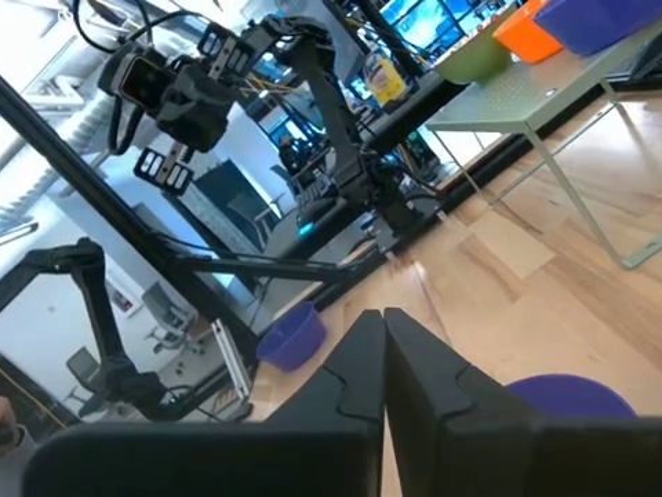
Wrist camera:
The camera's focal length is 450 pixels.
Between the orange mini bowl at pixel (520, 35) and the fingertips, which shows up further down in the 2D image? the fingertips
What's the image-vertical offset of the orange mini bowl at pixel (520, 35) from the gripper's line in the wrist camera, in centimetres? up by 10.2
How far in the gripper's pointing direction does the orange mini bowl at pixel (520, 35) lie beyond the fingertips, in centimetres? 38.9
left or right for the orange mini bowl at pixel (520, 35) right
